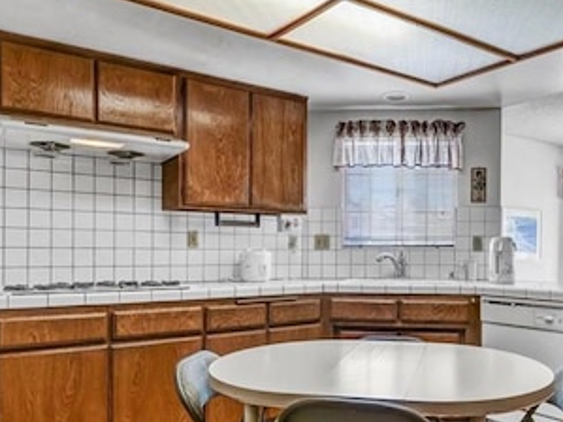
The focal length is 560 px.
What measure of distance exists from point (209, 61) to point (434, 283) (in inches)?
75.1

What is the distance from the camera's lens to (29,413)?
2714 mm

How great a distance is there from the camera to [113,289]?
3.18 m

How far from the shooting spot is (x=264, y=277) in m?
3.81

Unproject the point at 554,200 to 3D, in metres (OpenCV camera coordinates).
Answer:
(3.17, -0.12, 6.18)

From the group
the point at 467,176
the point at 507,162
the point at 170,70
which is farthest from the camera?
the point at 507,162

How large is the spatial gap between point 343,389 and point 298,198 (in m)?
2.37

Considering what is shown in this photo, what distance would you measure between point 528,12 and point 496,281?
191cm

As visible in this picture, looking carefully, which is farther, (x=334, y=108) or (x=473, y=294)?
(x=334, y=108)

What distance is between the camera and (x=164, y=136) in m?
3.37

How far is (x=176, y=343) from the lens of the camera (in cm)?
308

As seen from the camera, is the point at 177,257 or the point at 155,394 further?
the point at 177,257

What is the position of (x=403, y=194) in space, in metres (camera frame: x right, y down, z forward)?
(0.96, -0.12, 4.26)

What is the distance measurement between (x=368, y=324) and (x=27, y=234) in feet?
6.68

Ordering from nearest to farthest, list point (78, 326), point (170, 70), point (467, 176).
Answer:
point (78, 326) < point (170, 70) < point (467, 176)

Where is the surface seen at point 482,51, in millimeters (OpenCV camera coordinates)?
(1075, -841, 2904)

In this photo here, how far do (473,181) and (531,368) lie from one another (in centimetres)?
254

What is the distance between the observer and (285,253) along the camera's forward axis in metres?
4.14

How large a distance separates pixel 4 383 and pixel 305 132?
7.59 feet

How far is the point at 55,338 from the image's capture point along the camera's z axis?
110 inches

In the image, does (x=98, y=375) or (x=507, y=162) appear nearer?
(x=98, y=375)

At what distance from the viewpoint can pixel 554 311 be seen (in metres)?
2.90

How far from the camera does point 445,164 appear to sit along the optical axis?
410 cm
